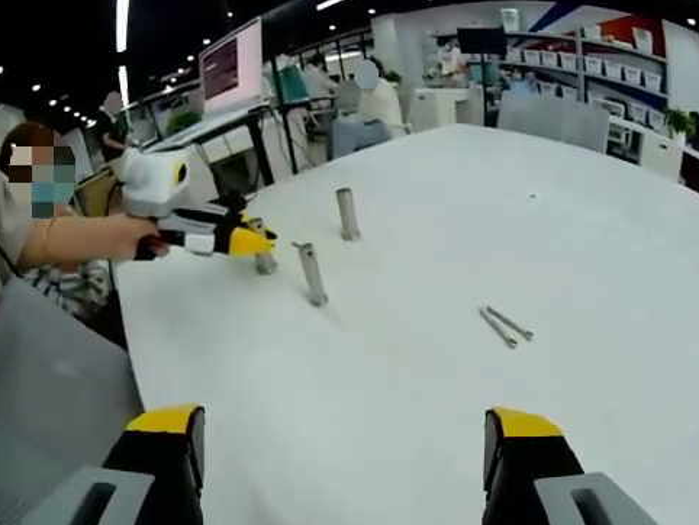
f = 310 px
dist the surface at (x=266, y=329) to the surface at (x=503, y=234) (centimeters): 30
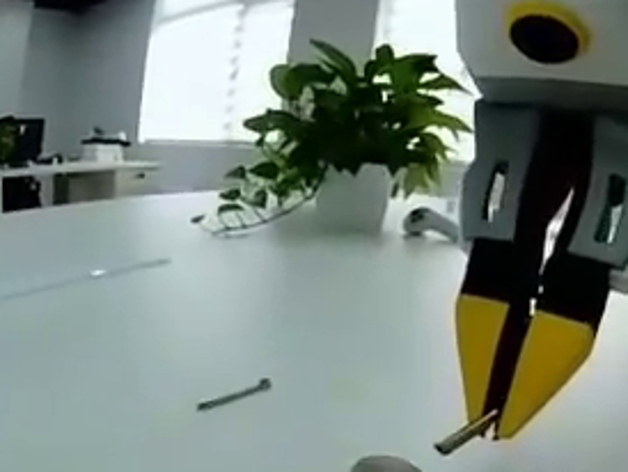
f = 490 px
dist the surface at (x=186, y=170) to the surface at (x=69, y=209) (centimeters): 286
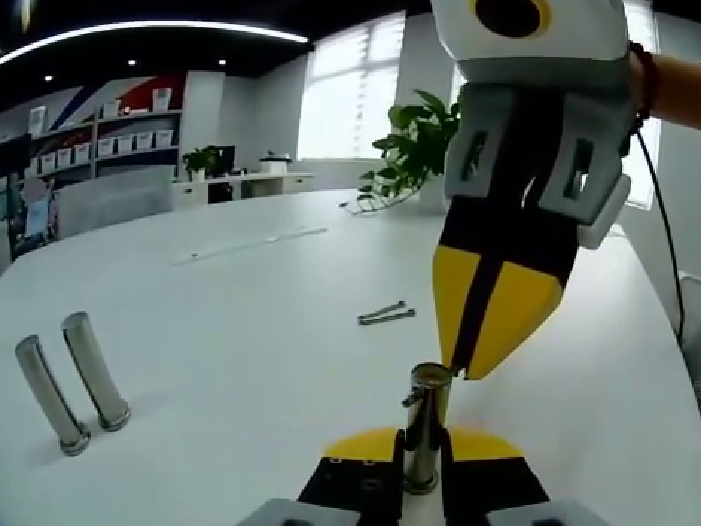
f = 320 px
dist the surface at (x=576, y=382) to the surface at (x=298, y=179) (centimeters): 331
